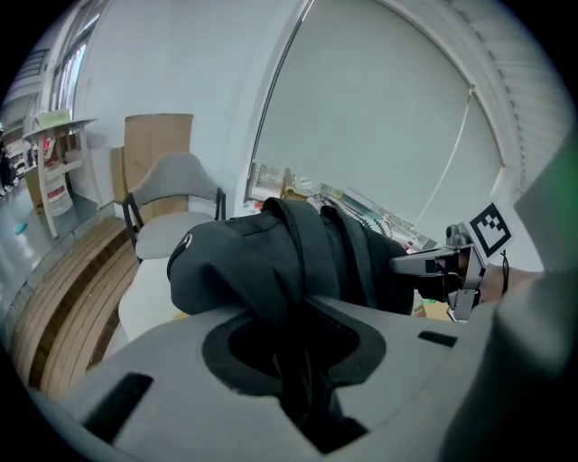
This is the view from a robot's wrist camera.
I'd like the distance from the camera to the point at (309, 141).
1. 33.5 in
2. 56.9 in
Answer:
1
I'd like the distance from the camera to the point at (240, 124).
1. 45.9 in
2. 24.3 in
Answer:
2
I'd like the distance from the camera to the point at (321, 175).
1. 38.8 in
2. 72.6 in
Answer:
1
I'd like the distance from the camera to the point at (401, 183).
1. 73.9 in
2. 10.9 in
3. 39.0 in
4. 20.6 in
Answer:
3
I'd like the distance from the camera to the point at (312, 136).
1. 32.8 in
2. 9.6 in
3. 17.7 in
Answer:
1
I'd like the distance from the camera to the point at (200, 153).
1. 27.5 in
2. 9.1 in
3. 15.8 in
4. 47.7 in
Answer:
1
